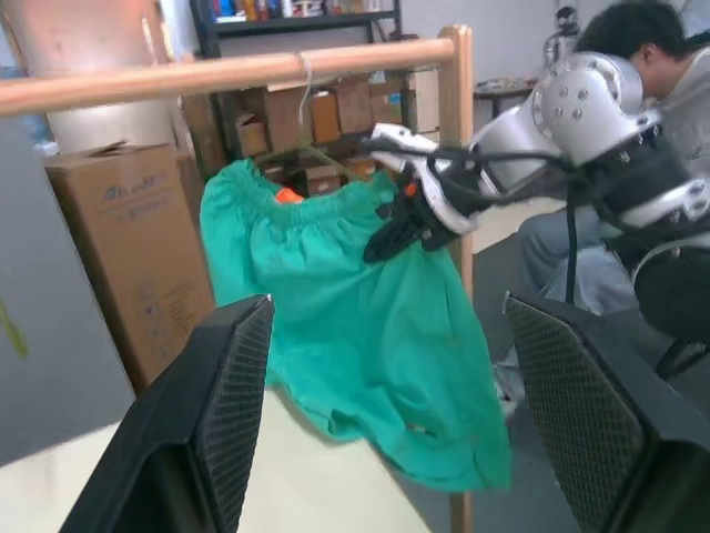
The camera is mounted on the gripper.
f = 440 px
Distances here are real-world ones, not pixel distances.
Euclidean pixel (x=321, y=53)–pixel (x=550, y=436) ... 36.9 cm.
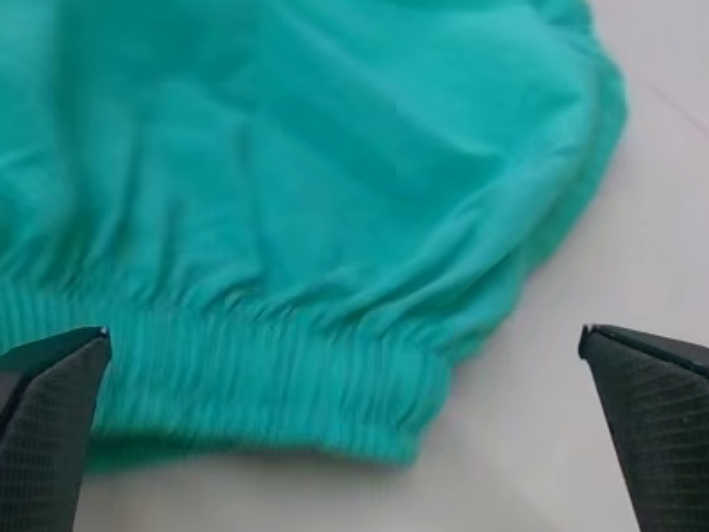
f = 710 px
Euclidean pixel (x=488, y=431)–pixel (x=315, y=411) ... 3.9 cm.
